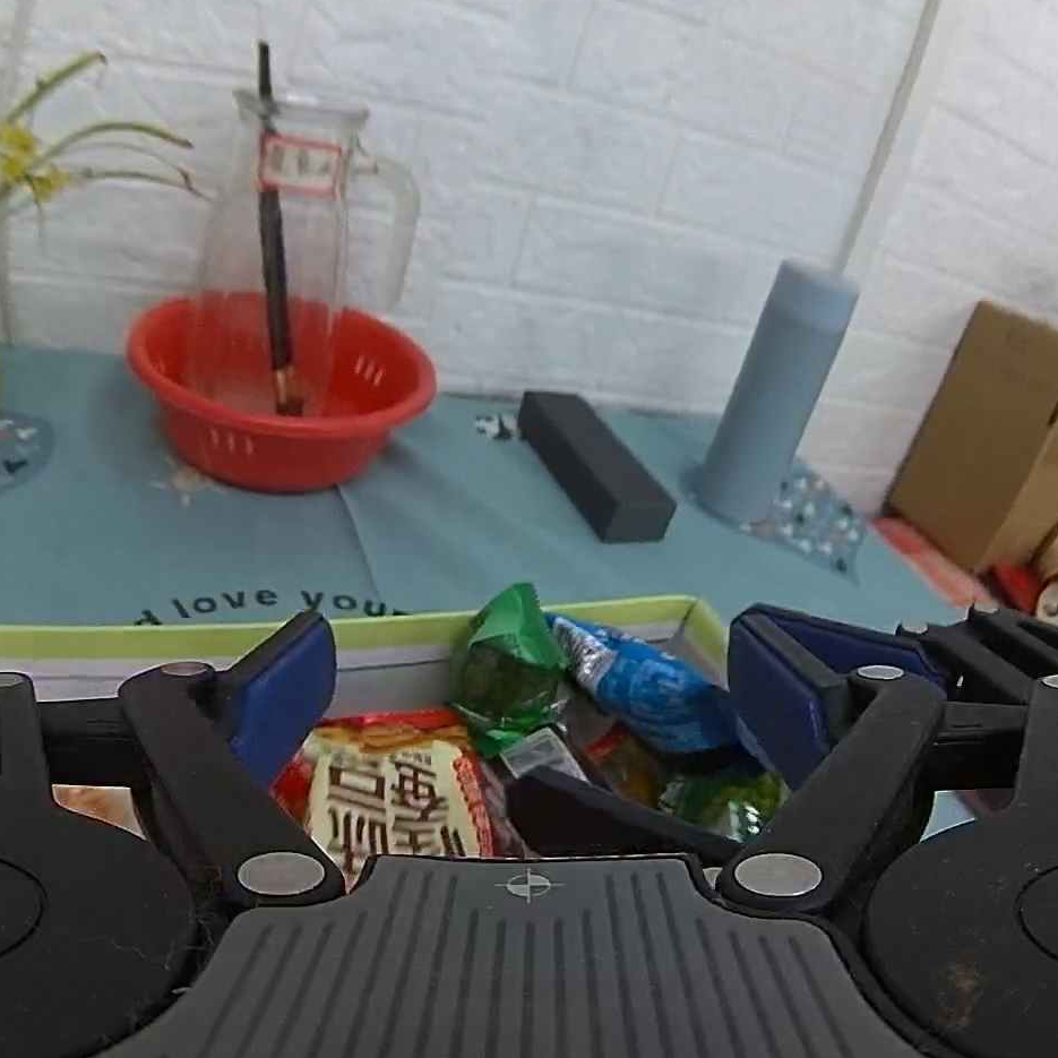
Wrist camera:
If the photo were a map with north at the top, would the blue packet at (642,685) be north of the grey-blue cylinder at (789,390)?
no

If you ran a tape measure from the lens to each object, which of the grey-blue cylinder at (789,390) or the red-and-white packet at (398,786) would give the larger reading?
the grey-blue cylinder

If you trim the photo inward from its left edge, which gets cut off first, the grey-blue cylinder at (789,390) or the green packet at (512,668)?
the green packet

